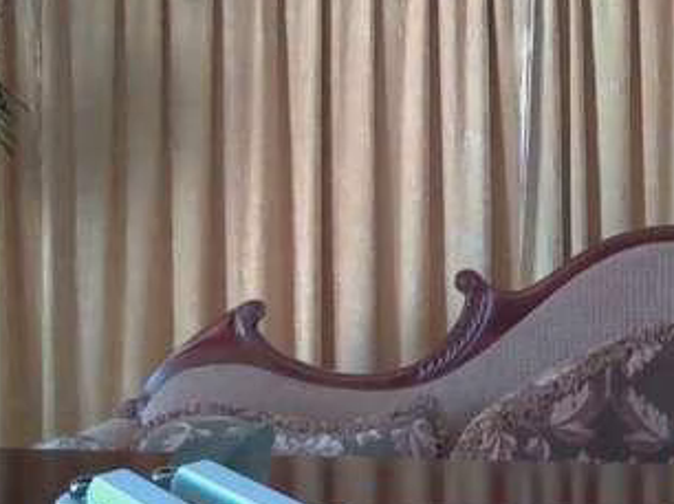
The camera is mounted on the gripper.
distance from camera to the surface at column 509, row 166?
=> Maybe 2.62 meters.
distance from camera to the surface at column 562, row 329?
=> Maybe 2.04 meters.
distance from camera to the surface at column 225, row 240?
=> Maybe 2.86 meters.
